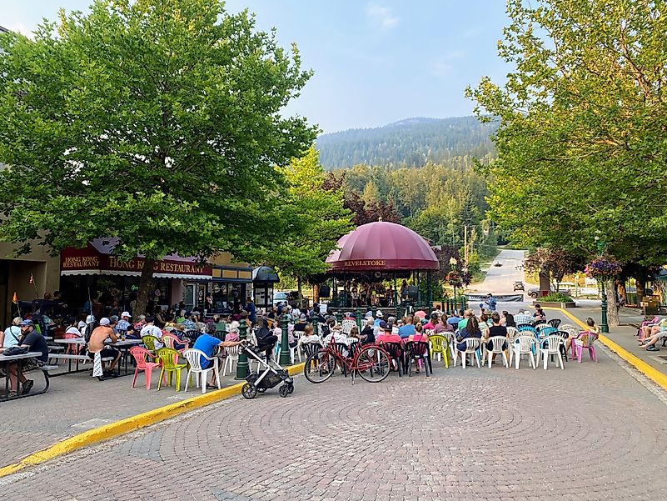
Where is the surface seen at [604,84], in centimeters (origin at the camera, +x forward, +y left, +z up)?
(1284, -630, 385)

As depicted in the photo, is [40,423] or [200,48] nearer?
[40,423]

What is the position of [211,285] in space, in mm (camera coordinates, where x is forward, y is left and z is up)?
(32924, 7170, -2065)

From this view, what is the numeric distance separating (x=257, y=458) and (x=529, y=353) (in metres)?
10.3

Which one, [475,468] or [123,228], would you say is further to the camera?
[123,228]

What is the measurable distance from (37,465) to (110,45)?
1254cm

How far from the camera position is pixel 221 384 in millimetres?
11227

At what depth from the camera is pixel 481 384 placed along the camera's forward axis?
11414 millimetres

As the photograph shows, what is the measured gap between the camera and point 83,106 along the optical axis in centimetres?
1410

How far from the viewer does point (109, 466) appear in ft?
20.4

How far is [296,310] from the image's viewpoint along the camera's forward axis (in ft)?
74.6

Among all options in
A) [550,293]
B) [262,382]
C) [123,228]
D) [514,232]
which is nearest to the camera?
[262,382]

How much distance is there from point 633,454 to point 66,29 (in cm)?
1881

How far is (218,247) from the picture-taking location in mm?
16108

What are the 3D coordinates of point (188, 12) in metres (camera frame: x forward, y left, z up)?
(17.54, 4.57, 7.51)

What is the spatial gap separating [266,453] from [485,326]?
1128 cm

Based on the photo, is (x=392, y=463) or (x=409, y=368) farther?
(x=409, y=368)

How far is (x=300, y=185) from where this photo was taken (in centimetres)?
3493

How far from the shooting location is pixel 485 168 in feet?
59.4

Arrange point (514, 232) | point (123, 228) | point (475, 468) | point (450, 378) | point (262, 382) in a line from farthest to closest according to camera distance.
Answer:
point (514, 232) → point (123, 228) → point (450, 378) → point (262, 382) → point (475, 468)

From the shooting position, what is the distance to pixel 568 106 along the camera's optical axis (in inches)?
528

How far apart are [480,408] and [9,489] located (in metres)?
6.62

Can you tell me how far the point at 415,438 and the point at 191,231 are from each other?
10.0 meters
